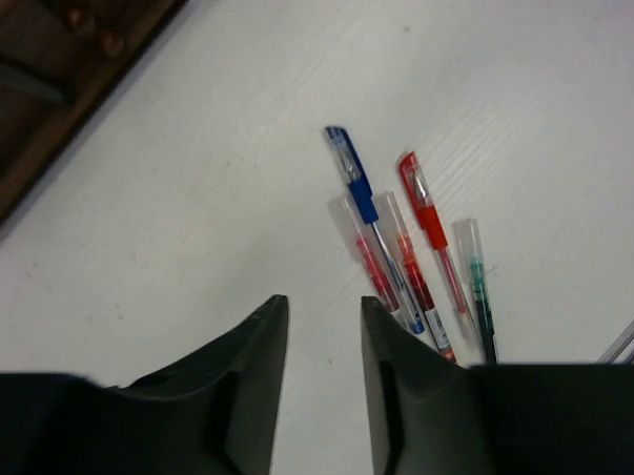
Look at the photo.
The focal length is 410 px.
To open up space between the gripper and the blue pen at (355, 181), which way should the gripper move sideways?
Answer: left
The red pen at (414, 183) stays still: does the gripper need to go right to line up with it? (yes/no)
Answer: yes
